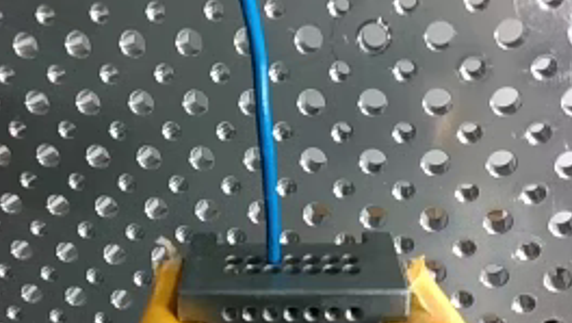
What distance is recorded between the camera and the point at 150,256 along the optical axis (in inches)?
9.78

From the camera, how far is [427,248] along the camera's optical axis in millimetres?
223

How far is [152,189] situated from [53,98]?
0.05 meters

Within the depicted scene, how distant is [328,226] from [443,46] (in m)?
0.07

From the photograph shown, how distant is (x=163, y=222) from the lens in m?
0.24

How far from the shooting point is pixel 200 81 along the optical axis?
22.0 cm

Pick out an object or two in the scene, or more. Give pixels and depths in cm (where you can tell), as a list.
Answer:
- blue cable (261, 74)
- perforated table (510, 163): 20.8 cm

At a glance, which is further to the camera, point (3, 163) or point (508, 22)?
point (3, 163)

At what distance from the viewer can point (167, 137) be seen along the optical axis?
0.754 ft

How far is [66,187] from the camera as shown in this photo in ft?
0.81

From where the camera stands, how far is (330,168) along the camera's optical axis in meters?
0.22

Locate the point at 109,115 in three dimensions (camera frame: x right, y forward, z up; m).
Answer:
(-0.063, 0.231, 0.016)

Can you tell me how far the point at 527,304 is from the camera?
0.732 feet

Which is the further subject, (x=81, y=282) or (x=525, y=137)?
(x=81, y=282)

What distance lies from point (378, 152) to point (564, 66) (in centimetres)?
6.1

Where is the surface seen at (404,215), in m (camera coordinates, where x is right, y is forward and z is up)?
(0.040, 0.220, -0.018)

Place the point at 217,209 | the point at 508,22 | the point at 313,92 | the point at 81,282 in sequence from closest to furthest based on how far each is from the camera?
the point at 508,22 → the point at 313,92 → the point at 217,209 → the point at 81,282

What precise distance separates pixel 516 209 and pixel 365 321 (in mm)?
118
